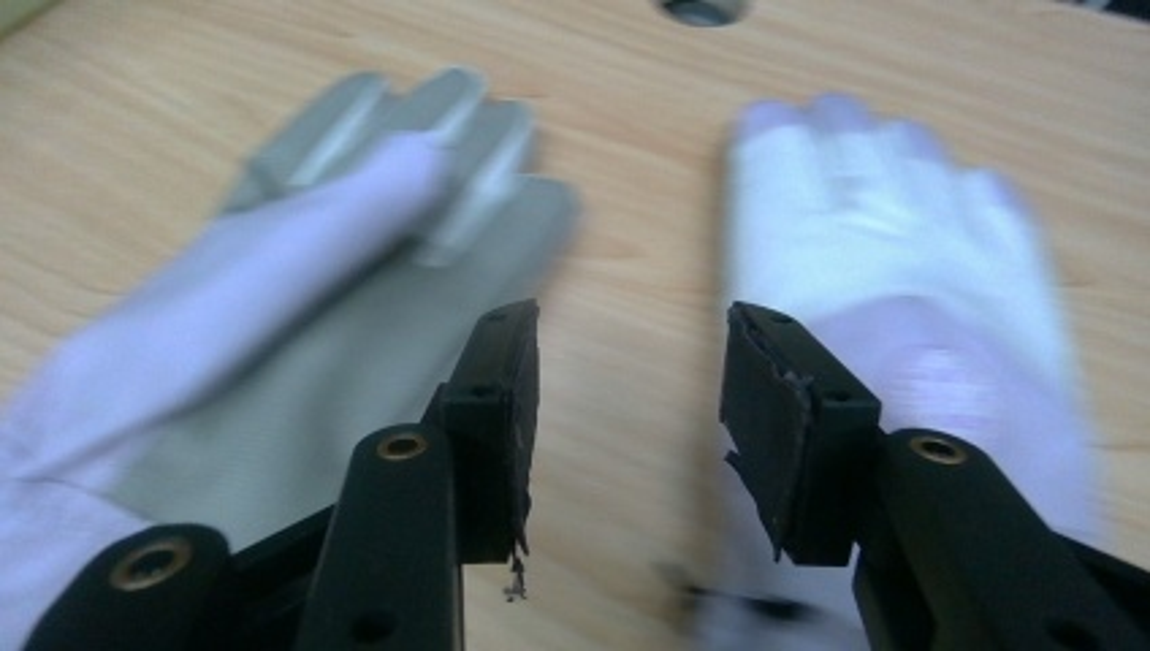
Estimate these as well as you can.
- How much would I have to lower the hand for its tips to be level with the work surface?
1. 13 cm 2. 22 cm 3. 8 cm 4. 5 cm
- 3.
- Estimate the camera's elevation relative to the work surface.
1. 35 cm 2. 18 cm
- 2.
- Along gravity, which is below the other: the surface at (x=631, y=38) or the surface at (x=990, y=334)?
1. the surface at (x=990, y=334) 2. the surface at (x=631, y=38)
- 2.
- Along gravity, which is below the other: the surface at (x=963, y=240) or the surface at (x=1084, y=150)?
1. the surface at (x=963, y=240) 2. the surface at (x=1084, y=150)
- 2.
